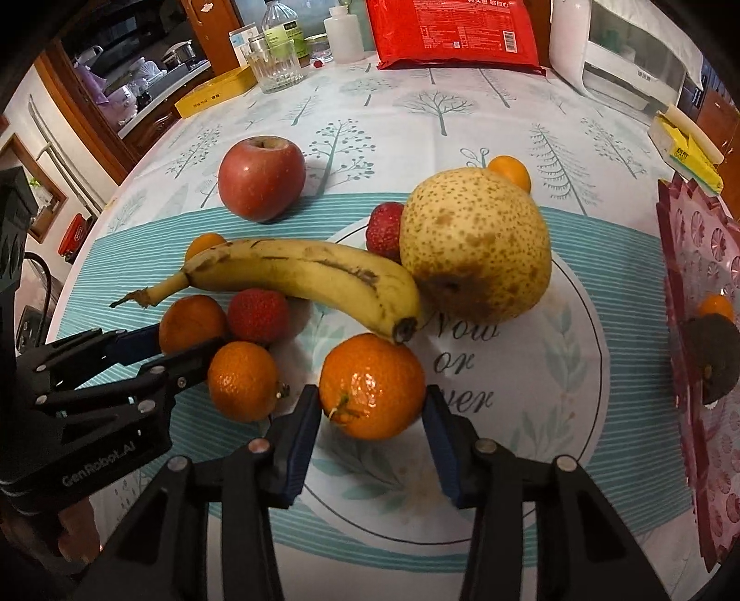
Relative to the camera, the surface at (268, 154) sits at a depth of 151 millimetres.
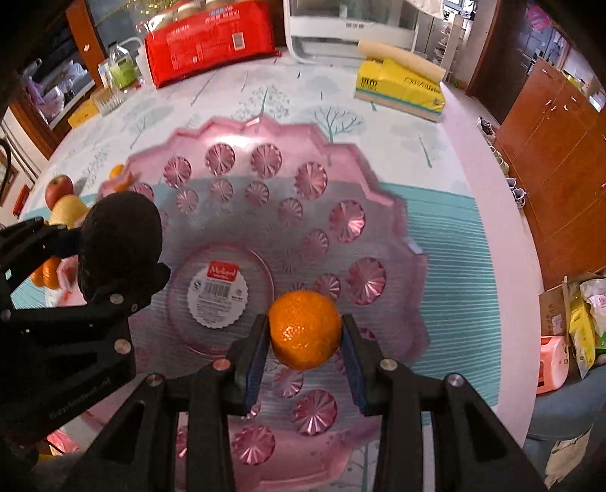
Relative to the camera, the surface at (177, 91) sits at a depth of 329 millimetres.
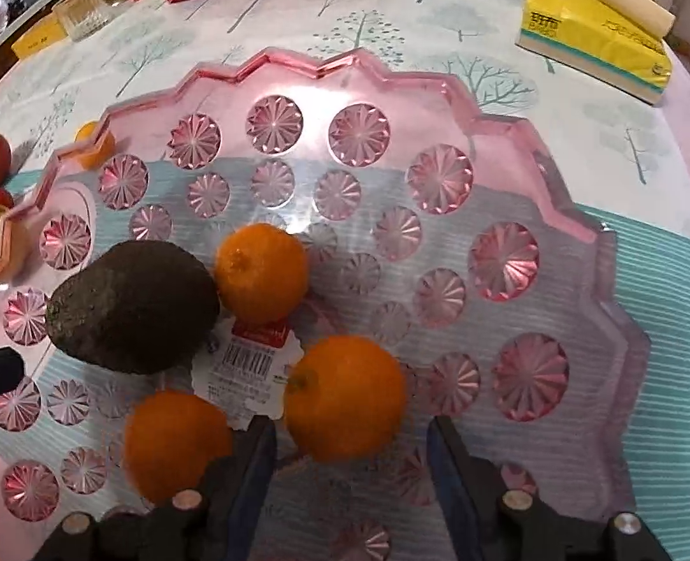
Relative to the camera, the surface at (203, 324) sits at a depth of 145 millimetres.
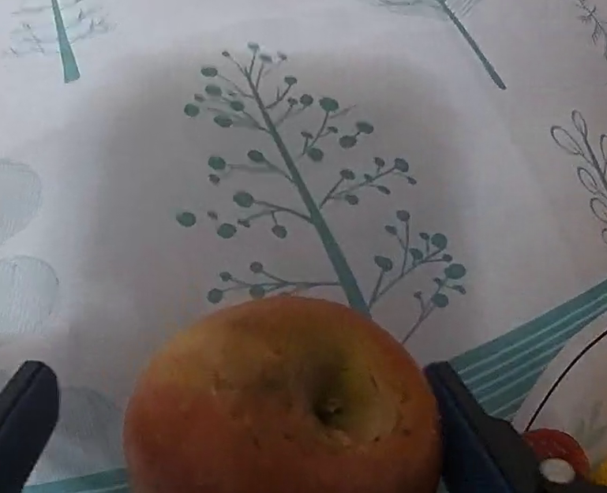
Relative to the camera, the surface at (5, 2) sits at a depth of 162 millimetres.
